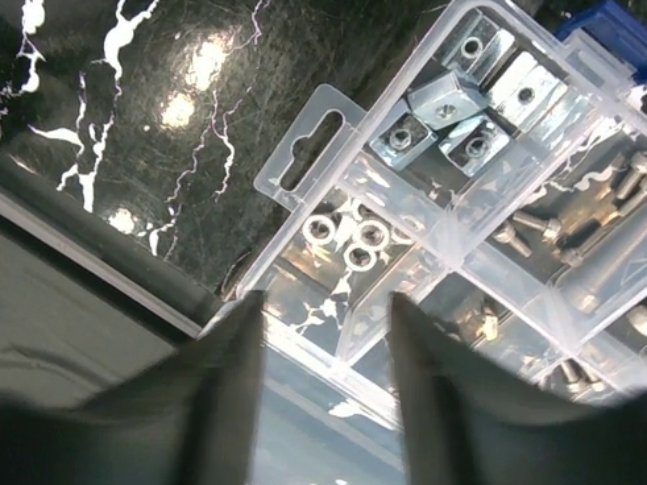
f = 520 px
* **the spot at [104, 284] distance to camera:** 9.9 inches
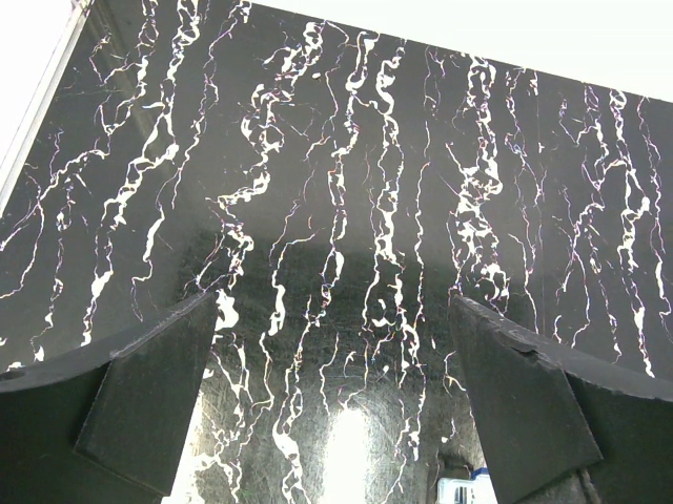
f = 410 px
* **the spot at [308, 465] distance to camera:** 15.1 inches
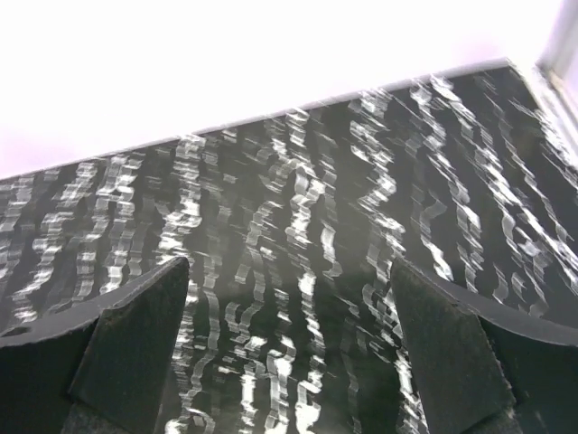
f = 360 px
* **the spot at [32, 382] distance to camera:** 2.4 inches
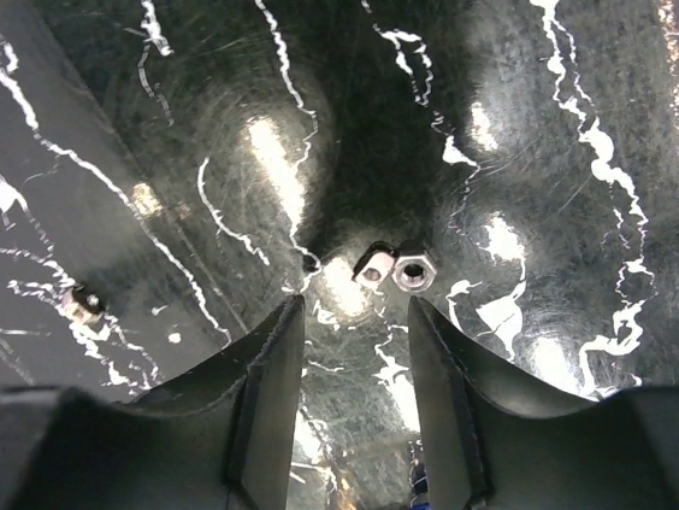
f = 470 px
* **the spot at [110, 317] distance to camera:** 7.2 inches
